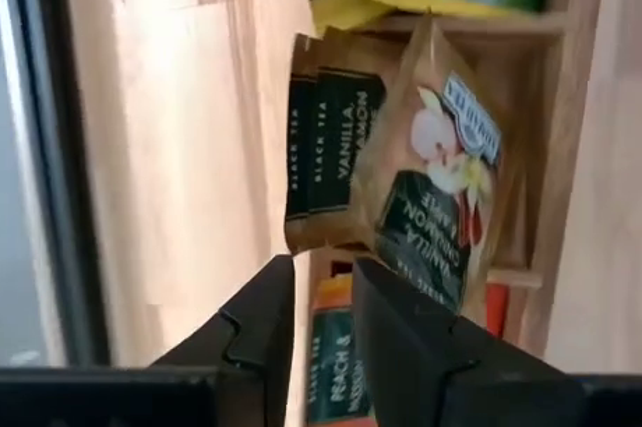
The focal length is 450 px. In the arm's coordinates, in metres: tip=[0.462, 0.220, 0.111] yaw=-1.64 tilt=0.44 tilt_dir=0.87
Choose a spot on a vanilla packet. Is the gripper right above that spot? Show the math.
Vanilla packet: at (346, 64)
Going straight down, the gripper lands at: (367, 246)
Error right in the image ~ -0.005 m
Error up in the image ~ 0.058 m
Image right, in the arm's axes = (cos(yaw), sin(yaw)) = (cos(-1.64), sin(-1.64)) = (-0.069, -0.998)
Image up, in the arm's axes = (-sin(yaw), cos(yaw)) = (0.998, -0.069)
Move = error right * image right + error up * image up = -0.005 * (-0.069, -0.998) + 0.058 * (0.998, -0.069) = (0.058, 0.001) m
New position = tip + move = (0.462, 0.220) + (0.058, 0.001) = (0.520, 0.221) m
Length of the move = sqrt(0.058**2 + 0.001**2) = 0.058 m
Lined up (within 0.02 m)? 0.058 >= 0.02, so no
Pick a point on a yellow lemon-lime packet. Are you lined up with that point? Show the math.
Yellow lemon-lime packet: at (344, 9)
Going straight down, the gripper lands at: (367, 246)
Error right in the image ~ -0.005 m
Error up in the image ~ 0.073 m
Image right, in the arm's axes = (cos(yaw), sin(yaw)) = (cos(-1.64), sin(-1.64)) = (-0.069, -0.998)
Image up, in the arm's axes = (-sin(yaw), cos(yaw)) = (0.998, -0.069)
Move = error right * image right + error up * image up = -0.005 * (-0.069, -0.998) + 0.073 * (0.998, -0.069) = (0.073, 0.000) m
New position = tip + move = (0.462, 0.220) + (0.073, 0.000) = (0.535, 0.220) m
Length of the move = sqrt(0.073**2 + 0.000**2) = 0.073 m
Lined up (within 0.02 m)? 0.073 >= 0.02, so no
